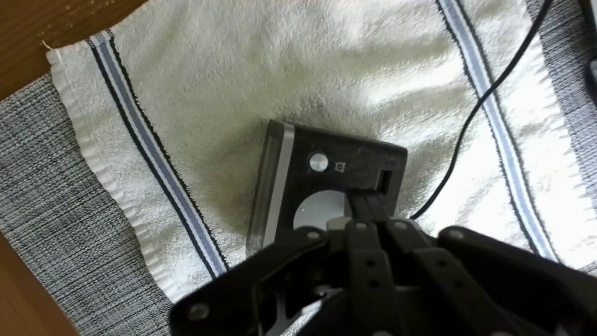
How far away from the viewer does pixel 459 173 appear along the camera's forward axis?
0.249m

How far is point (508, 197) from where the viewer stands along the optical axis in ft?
0.832

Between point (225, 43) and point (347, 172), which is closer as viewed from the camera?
point (347, 172)

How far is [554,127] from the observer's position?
9.69 inches

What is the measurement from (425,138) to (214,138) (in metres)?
0.149

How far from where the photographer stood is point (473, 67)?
23.8 centimetres

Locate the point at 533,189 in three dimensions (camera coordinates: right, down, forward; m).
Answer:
(0.171, 0.014, 0.253)

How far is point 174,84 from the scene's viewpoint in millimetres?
236

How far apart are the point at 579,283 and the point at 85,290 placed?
0.987 feet

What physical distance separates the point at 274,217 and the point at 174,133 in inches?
4.20

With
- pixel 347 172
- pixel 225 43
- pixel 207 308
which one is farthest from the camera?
pixel 225 43

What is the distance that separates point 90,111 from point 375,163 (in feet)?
0.650

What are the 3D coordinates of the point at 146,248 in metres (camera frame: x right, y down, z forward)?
(-0.113, 0.057, 0.250)

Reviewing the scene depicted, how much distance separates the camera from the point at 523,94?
24.1cm

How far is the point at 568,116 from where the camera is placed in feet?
0.805

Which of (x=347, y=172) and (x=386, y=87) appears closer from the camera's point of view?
(x=347, y=172)

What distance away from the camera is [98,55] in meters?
0.233

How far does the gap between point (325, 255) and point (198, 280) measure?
17.1 cm

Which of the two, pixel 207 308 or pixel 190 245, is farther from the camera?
pixel 190 245

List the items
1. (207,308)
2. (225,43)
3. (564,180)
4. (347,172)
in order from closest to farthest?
1. (207,308)
2. (347,172)
3. (225,43)
4. (564,180)

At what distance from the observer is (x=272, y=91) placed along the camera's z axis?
0.774ft

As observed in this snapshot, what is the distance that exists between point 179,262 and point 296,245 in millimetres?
168

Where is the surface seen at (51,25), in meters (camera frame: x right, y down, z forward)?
(-0.170, -0.099, 0.234)
